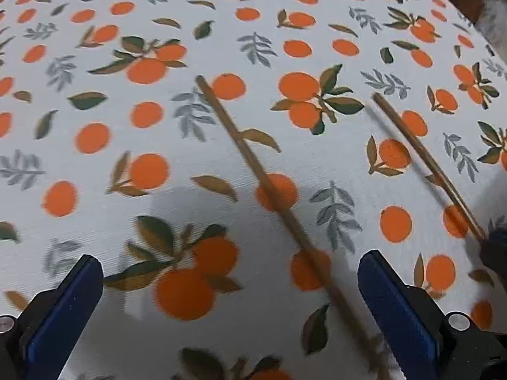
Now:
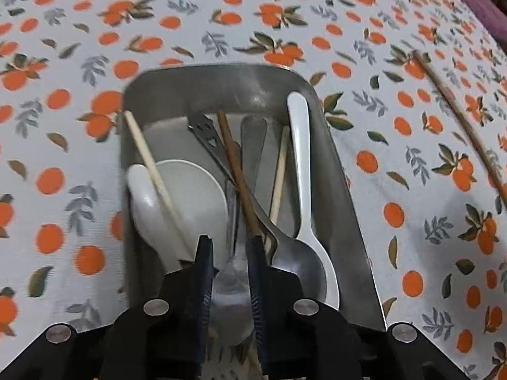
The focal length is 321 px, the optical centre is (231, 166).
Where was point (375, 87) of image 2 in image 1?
[42, 131]
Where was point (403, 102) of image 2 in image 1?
[85, 143]
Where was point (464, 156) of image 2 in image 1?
[211, 228]
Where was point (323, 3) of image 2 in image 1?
[50, 14]
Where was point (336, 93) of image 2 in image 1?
out of view
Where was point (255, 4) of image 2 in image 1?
out of view
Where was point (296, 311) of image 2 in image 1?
on the gripper
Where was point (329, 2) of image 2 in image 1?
[61, 8]
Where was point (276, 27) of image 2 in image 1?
out of view
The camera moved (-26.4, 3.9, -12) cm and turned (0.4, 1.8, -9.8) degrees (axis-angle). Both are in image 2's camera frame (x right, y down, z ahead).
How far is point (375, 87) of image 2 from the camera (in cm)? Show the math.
Same point in image 1: (42, 131)
Lens distortion: too large to triangulate
Depth ≈ 29.2 cm
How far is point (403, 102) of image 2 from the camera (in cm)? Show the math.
Same point in image 1: (85, 143)
Lens distortion: too large to triangulate
Depth ≈ 29.1 cm
